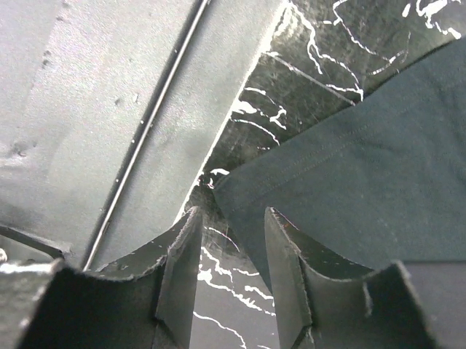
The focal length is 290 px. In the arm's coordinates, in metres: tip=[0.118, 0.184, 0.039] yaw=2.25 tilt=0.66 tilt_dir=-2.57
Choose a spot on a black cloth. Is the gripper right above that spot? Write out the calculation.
Black cloth: pixel (371, 181)
Spot straight below the gripper: (228, 197)
Offset right in the picture ≈ 0.092 m
Offset up in the picture ≈ 0.009 m
Picture right, in the arm's axes = (cos(yaw), sin(yaw)) = (cos(2.25), sin(2.25)) = (-0.628, 0.778)
Picture up, in the arm's axes = (-sin(yaw), cos(yaw)) = (-0.778, -0.628)
Move = offset right * picture right + offset up * picture up = 0.092 * (-0.628, 0.778) + 0.009 * (-0.778, -0.628) = (-0.065, 0.066) m
New position = tip + move = (0.118, 0.184) + (-0.065, 0.066) = (0.053, 0.250) m
Length of the move = sqrt((-0.065)^2 + 0.066^2) = 0.093 m
Lined up (within 0.02 m)? 0.093 >= 0.02, so no
